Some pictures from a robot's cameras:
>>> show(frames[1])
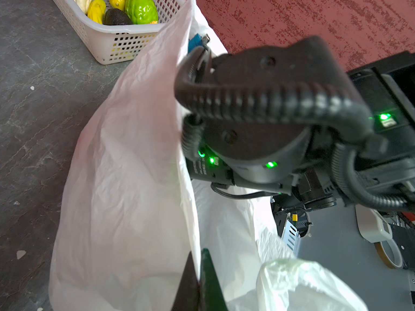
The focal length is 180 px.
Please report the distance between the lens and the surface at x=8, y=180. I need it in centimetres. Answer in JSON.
{"answer_cm": 23}
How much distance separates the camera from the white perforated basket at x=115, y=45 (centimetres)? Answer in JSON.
{"answer_cm": 34}
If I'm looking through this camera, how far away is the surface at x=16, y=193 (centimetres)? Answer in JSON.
{"answer_cm": 23}
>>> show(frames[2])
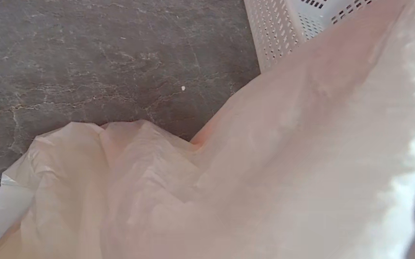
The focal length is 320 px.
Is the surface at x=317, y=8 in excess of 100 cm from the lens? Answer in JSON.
{"answer": false}
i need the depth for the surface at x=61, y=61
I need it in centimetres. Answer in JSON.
{"answer_cm": 35}
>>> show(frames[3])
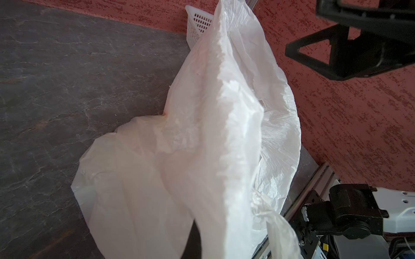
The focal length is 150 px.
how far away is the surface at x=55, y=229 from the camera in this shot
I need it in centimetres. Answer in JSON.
{"answer_cm": 19}
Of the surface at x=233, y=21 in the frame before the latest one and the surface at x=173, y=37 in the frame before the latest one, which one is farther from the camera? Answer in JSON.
{"answer": "surface at x=233, y=21 in the frame before the latest one"}
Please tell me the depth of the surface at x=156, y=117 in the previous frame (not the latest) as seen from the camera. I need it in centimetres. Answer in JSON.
{"answer_cm": 38}
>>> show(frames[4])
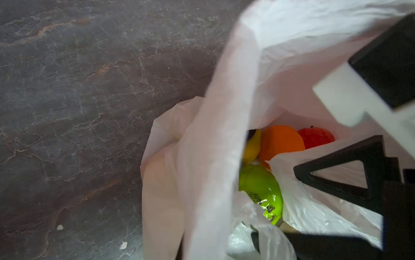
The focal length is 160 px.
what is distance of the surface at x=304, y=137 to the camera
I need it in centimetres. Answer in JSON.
{"answer_cm": 26}
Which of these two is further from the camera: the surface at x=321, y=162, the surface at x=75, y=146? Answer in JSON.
{"answer": "surface at x=75, y=146"}
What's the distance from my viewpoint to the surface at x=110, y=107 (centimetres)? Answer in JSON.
{"answer_cm": 25}
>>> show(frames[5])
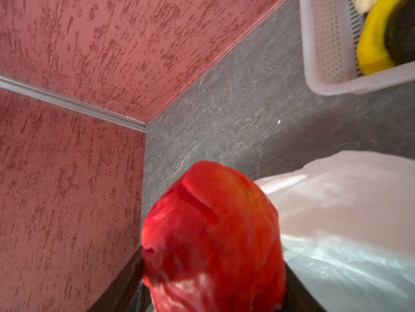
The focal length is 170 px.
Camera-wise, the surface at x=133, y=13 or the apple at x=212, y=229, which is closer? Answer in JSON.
{"answer": "apple at x=212, y=229"}
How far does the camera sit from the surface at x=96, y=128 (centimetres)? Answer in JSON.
{"answer_cm": 79}
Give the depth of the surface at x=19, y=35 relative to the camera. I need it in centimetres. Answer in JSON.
{"answer_cm": 47}
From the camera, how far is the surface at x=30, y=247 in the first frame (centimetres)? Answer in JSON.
{"answer_cm": 21}
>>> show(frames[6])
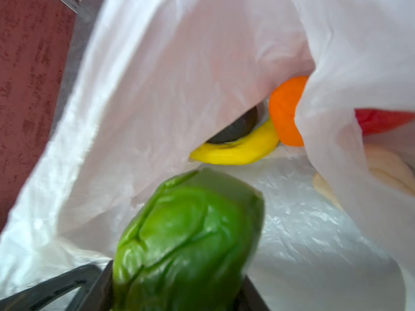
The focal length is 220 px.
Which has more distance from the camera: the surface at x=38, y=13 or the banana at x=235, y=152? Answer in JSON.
{"answer": "surface at x=38, y=13"}
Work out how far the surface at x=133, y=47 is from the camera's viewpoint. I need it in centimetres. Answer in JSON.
{"answer_cm": 10}
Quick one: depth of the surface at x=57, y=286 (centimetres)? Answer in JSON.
{"answer_cm": 14}
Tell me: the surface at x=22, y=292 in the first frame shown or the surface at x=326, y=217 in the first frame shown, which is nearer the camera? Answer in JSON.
{"answer": "surface at x=22, y=292 in the first frame shown"}
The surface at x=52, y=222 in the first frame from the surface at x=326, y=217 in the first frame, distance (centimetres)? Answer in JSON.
{"answer_cm": 59}
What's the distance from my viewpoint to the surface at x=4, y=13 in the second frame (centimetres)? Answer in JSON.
{"answer_cm": 34}
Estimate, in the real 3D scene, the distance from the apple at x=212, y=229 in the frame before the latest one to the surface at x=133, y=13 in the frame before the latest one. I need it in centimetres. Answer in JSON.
{"answer_cm": 57}
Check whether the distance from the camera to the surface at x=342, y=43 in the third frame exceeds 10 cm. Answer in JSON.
{"answer": true}
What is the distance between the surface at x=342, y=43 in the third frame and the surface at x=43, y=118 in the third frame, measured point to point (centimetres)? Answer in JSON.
{"answer_cm": 46}
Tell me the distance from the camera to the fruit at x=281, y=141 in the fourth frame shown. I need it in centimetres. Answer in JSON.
{"answer_cm": 25}
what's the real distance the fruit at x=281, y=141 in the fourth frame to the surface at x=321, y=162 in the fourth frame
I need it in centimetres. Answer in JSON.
{"answer_cm": 8}
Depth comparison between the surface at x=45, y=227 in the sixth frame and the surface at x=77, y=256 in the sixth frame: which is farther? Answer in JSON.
{"answer": "surface at x=77, y=256 in the sixth frame"}
